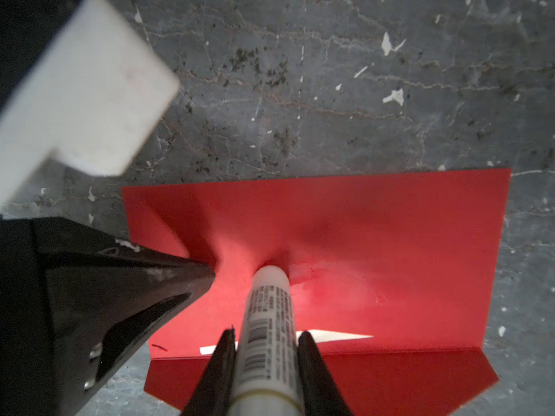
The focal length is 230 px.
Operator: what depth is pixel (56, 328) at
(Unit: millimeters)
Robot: 62mm
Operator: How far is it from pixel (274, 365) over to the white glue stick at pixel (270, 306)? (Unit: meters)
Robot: 0.031m
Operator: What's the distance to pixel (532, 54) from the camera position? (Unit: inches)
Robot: 4.9in
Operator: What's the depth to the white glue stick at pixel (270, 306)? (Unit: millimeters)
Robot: 104mm
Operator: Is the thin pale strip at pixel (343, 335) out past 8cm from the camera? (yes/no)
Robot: Yes
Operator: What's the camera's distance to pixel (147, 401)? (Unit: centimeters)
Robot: 16.2cm
